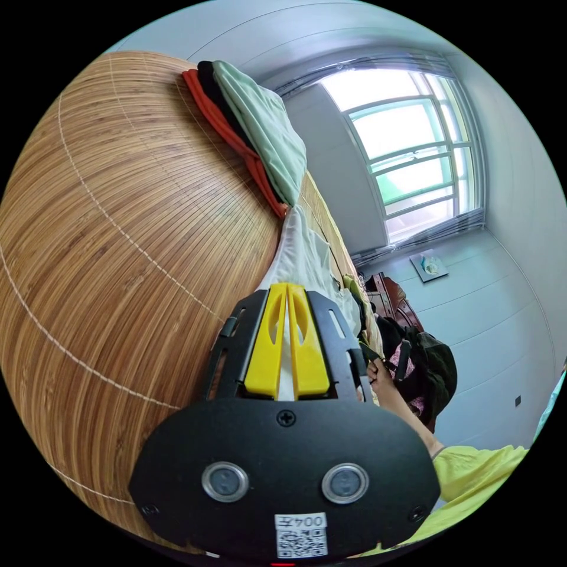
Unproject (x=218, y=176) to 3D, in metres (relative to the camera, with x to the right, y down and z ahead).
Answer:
(-0.084, -0.139, 0.168)

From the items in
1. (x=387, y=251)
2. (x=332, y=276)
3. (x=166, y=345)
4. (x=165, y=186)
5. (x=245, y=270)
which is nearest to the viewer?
(x=166, y=345)

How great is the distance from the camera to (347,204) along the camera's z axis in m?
2.046

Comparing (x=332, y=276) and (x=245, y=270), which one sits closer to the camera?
(x=245, y=270)

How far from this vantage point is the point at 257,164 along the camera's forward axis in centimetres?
23.4

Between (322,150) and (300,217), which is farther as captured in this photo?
(322,150)

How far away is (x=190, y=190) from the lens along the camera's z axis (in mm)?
126

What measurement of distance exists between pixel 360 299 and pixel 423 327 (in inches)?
70.09

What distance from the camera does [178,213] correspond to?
0.363ft

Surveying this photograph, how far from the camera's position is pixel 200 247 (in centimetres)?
12.4

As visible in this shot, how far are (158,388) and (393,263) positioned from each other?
3107 millimetres

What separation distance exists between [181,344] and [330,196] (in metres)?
2.392

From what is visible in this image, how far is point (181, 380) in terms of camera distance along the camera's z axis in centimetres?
8.1

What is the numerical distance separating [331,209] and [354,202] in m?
0.341

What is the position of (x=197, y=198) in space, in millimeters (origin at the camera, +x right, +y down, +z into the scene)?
(-85, -87, 132)

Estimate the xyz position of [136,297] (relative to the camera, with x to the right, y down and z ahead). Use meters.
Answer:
(-0.084, 0.005, 0.072)

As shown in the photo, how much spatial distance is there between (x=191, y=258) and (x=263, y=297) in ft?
0.212

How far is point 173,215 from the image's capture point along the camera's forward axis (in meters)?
0.106

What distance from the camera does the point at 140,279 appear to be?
7.6cm

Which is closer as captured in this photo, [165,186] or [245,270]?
[165,186]

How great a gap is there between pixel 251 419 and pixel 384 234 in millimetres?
2909

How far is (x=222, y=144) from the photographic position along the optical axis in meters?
0.192

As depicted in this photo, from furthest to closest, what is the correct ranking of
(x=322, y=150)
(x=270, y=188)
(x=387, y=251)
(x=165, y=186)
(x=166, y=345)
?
(x=387, y=251) > (x=322, y=150) > (x=270, y=188) > (x=165, y=186) > (x=166, y=345)
